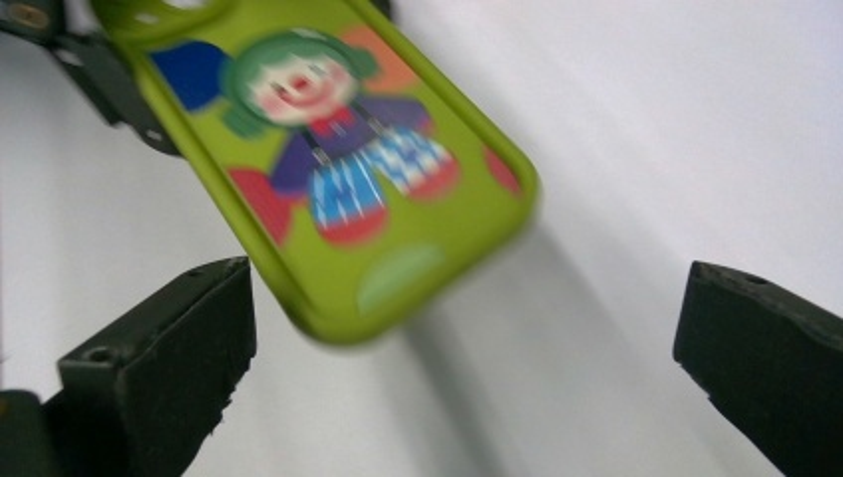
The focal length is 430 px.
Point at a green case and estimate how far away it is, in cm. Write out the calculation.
Position in the image: (370, 183)
Endpoints: (207, 187), (412, 46)
Size in pixels = √((412 - 207)² + (187 - 46)²) = 249 px
True size ≈ 7.2 cm
Distance = focal length × true size / size in pixels = 430 × 7.2 / 249 = 12.4 cm
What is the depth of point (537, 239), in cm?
19.6
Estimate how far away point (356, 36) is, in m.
0.135
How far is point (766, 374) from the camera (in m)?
0.070
